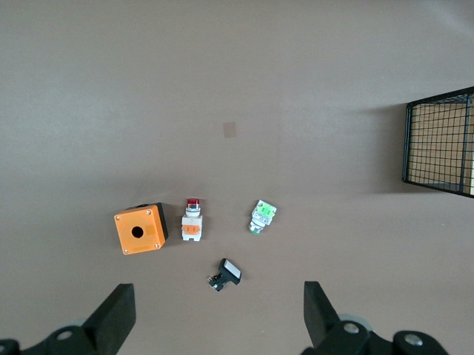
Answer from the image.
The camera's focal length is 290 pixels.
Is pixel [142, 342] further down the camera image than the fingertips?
yes
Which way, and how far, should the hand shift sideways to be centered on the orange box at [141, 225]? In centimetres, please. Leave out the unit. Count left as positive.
16.8
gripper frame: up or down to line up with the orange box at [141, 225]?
down
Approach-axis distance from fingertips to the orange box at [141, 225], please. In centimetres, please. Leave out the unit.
35.1
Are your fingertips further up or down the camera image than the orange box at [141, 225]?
down
